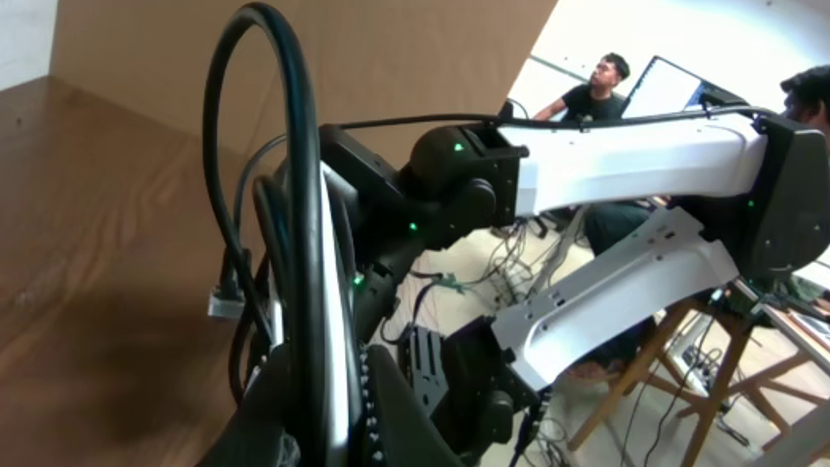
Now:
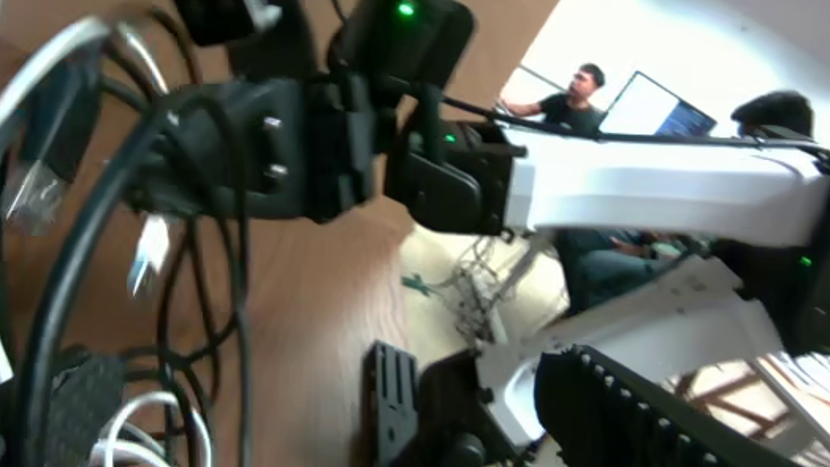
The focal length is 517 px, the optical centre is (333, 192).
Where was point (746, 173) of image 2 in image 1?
[703, 141]
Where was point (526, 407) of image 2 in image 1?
[540, 358]
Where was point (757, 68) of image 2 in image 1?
[786, 42]
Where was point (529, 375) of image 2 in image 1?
[540, 331]
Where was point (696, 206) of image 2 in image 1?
[667, 174]
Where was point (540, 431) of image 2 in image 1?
[553, 375]
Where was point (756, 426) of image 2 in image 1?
[813, 406]
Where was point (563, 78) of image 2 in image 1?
[581, 69]
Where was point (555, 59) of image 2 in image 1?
[573, 50]
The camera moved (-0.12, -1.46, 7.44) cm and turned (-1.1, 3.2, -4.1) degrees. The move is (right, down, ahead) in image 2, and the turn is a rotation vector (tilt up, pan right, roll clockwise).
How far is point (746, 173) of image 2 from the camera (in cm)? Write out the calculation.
In image 1: (703, 141)
Lens distortion: small
Without the rotation = (703, 141) rotated by (1.1, -3.2, 4.1) degrees = (664, 158)
Shift in x = 664 - 746 = -82 px
Pixels from centre = 664 - 333 = 331 px
Depth = (focal length * move right - pixels from centre * move ahead) / shift = (517 * (-0.12) - 331 * 7.44) / (-82) = (-62.04 - 2462.64) / (-82) = -2524.68 / (-82) = 30.8 cm
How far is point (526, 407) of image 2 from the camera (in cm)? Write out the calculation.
In image 1: (540, 358)
Lens distortion: small
Without the rotation = (540, 358) rotated by (1.1, -3.2, 4.1) degrees = (494, 357)
Shift in y = 357 - 407 = -50 px
Pixels from centre = 357 - 192 = 165 px
Depth = (focal length * move down - pixels from centre * move ahead) / shift = (517 * (-1.46) - 165 * 7.44) / (-50) = (-754.82 - 1227.6) / (-50) = -1982.42 / (-50) = 39.6 cm
